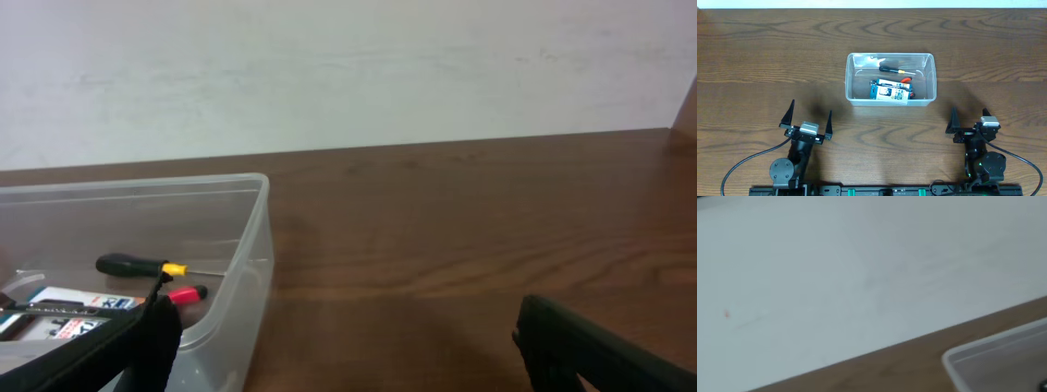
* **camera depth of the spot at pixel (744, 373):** 619 millimeters
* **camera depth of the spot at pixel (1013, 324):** 589 millimeters
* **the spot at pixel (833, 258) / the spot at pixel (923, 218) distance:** 193 millimeters
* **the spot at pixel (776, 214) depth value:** 565 millimeters
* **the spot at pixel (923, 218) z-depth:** 602 millimeters
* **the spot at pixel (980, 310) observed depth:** 668 millimeters
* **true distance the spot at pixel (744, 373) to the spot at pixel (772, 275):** 214 millimeters
